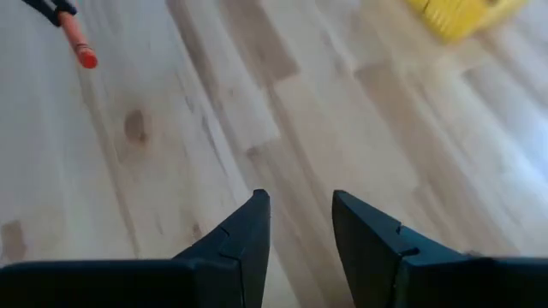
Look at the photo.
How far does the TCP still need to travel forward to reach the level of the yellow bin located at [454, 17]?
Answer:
Looks like 17.9 cm.
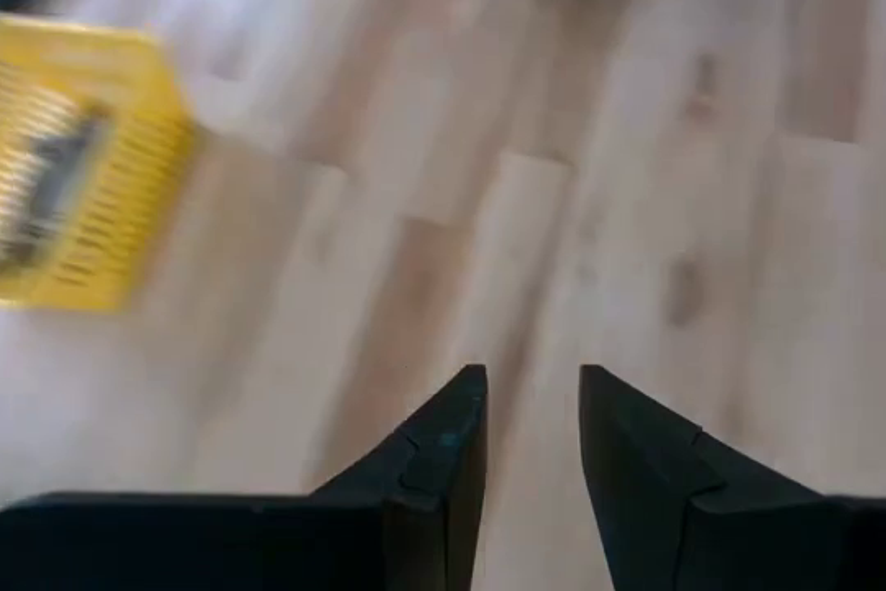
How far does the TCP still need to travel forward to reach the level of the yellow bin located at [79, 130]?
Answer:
Looks like 24.0 cm.
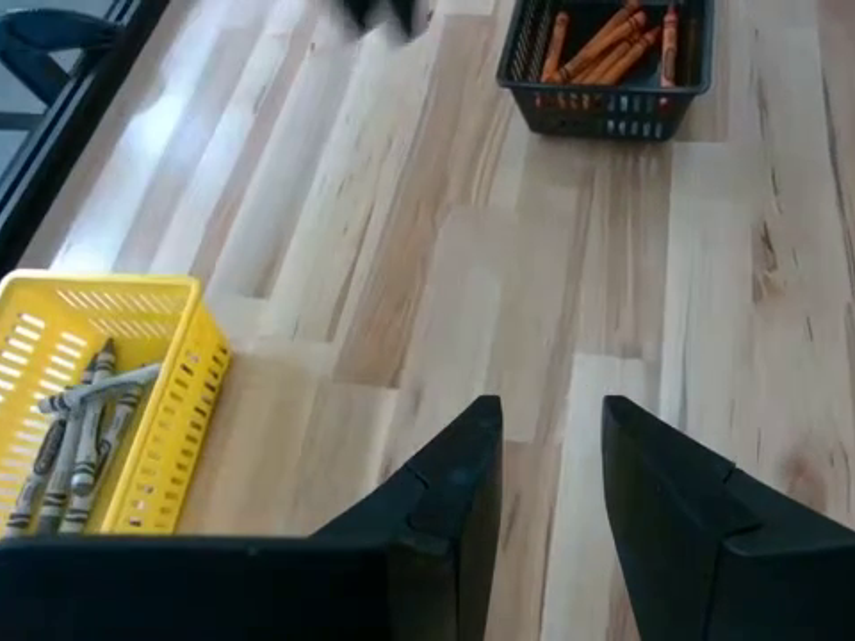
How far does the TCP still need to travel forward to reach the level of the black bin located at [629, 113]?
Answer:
Looks like 25.0 cm.
